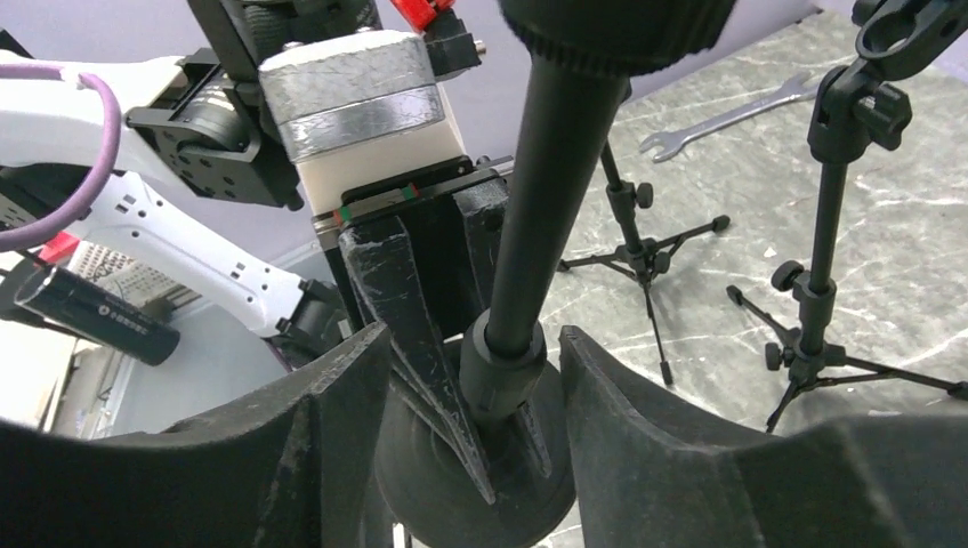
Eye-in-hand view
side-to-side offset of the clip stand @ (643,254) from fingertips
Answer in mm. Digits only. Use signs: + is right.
150

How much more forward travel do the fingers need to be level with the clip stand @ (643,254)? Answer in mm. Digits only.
240

